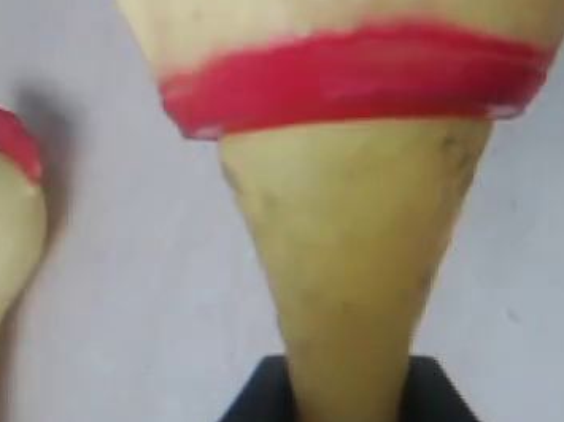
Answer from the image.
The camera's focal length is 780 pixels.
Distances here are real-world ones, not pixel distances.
Measured point to point, the spot at pixel column 477, row 119 and the spot at pixel column 62, row 345 are 25.6 centimetres apart.
Along the camera's viewing axis, the spot at pixel column 348, row 95 is 9.3 centimetres out.
The spot at pixel column 477, row 119 lies at roughly 10.0 centimetres from the camera.
In this image, the depth of the spot at pixel column 177, row 368 is roughly 30.8 centimetres.
For the spot at pixel column 496, row 197 versus the spot at pixel column 331, row 119, closer to the camera is the spot at pixel column 331, row 119.
The camera is separated from the spot at pixel column 77, row 23 by 34.3 centimetres.
